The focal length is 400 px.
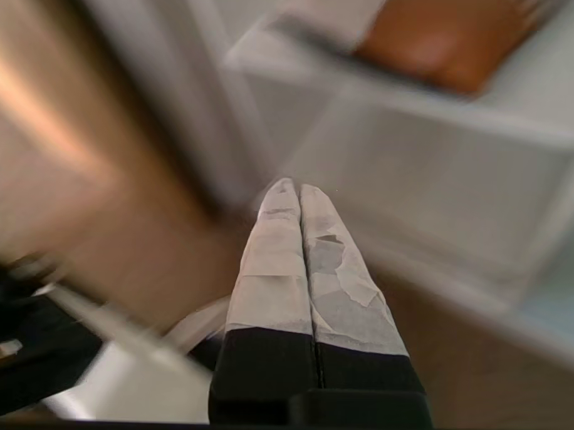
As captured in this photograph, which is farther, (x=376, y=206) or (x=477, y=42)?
(x=376, y=206)

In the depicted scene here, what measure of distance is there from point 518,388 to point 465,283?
0.794 ft

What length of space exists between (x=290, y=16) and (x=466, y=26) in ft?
0.936

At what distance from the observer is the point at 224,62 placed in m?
0.865

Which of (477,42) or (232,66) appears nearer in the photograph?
(477,42)

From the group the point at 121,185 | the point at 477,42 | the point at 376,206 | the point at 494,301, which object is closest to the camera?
the point at 477,42

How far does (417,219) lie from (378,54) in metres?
0.532

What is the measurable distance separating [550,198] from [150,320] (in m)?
1.097

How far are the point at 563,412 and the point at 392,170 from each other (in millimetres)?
659

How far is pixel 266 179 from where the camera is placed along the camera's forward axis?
45.26 inches

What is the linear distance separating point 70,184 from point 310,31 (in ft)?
4.384

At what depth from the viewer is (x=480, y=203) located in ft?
3.428

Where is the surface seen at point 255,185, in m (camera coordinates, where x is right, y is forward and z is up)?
(-0.093, 1.150, 0.084)

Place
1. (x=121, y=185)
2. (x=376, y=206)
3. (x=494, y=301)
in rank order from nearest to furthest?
(x=494, y=301)
(x=376, y=206)
(x=121, y=185)

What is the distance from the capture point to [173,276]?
1.265 metres

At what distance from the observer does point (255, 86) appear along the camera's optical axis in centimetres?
96.0

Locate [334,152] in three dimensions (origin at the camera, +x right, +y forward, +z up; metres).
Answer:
(0.136, 1.225, 0.187)

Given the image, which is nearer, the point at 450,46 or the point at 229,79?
the point at 450,46

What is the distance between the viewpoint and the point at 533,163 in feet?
3.509

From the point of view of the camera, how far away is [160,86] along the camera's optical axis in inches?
33.13

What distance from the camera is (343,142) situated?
1238 millimetres

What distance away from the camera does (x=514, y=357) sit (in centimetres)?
94.2

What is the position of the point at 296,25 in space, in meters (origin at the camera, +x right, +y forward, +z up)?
(0.014, 0.704, 0.326)
